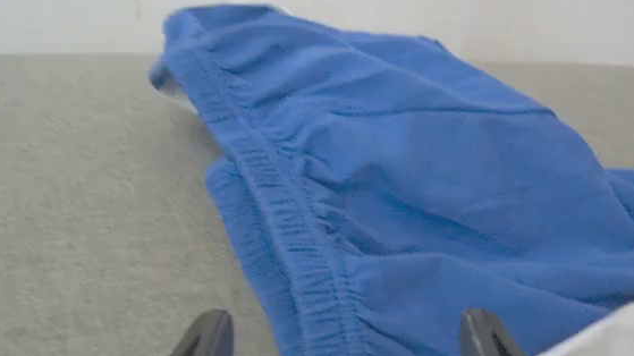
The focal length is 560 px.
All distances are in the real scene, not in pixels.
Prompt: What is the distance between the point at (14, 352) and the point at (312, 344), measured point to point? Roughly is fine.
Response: That's roughly 9 centimetres.

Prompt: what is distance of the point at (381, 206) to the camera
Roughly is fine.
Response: That's 22 centimetres.

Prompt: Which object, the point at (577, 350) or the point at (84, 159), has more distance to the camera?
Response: The point at (84, 159) is further.

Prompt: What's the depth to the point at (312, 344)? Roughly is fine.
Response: Approximately 16 centimetres.

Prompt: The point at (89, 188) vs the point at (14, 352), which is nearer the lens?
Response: the point at (14, 352)

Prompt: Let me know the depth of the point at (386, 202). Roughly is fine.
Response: Estimated at 22 centimetres.

